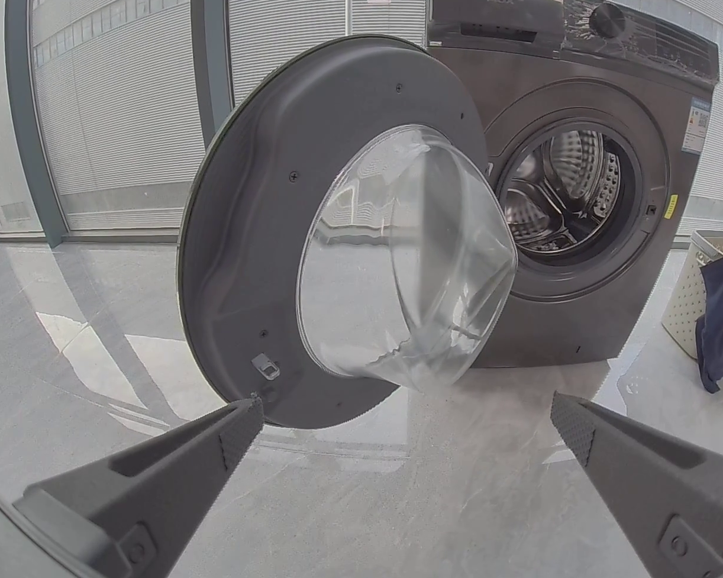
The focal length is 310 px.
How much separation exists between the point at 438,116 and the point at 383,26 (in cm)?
98.8

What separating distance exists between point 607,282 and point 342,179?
25.88 inches

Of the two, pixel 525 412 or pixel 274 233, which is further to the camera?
pixel 525 412

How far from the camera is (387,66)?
0.704 feet

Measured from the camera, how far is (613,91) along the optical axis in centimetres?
34.4

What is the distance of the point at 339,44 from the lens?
0.20 m

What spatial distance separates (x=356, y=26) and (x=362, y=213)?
1.11 metres

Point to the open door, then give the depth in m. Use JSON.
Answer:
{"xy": [344, 230], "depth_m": 0.255}

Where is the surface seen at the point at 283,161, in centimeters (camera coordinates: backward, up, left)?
(-19.4, 8.4, 5.4)

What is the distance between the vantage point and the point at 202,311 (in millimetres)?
210

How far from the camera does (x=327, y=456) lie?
0.63 metres

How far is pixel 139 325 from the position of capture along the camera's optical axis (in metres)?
0.98

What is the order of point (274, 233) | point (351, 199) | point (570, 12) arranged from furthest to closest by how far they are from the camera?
point (570, 12) > point (351, 199) > point (274, 233)

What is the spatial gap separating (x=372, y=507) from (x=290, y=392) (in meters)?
0.41

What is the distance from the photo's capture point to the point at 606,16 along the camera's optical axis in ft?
0.89

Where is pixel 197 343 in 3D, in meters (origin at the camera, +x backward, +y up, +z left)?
(-0.219, -0.042, 0.121)

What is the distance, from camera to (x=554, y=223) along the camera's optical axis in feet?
2.48

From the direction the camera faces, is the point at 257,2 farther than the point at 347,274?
Yes
